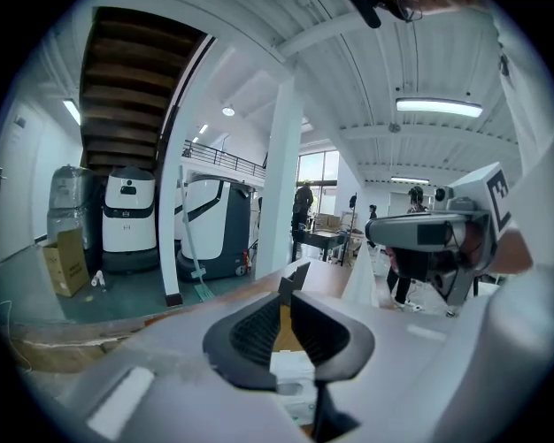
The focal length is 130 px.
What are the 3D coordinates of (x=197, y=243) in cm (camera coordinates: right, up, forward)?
(-71.5, -19.9, 110.1)

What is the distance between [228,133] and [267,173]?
18.941 ft

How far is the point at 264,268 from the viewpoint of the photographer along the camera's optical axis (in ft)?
4.082

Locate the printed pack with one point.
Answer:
(290, 376)

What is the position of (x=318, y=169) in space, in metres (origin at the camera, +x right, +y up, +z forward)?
(1.890, 2.418, 5.785)

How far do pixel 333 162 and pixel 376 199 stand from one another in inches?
95.33

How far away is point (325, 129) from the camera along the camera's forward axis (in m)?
1.901

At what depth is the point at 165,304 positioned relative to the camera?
0.726m

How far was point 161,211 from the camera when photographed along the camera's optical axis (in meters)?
0.688

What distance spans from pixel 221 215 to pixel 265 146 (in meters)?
6.597

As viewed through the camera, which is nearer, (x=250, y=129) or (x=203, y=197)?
(x=203, y=197)

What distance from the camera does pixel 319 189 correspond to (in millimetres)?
5835

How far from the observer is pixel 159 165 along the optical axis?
1672 millimetres

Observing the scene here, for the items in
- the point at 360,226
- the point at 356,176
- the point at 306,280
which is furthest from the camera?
the point at 360,226

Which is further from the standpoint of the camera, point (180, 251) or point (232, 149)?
point (232, 149)

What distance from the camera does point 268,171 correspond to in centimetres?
121.5

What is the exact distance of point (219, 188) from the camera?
117.1 cm

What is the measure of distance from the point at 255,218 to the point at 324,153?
4652 millimetres
